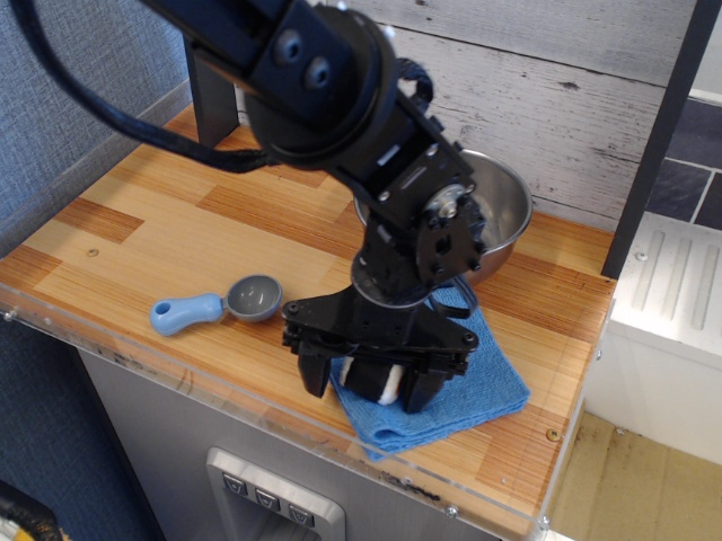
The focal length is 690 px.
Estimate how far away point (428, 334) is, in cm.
35.4
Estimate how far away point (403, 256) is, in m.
0.285
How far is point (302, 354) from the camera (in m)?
0.360
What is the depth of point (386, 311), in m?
0.326
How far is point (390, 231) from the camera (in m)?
0.289
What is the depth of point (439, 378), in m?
0.361
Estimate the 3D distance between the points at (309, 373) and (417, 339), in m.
0.065
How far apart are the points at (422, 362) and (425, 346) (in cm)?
2.0
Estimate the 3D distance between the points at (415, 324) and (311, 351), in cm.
5.6
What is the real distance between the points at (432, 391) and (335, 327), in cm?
6.7
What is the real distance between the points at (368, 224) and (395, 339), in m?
0.072
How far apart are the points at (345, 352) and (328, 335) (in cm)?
1.3
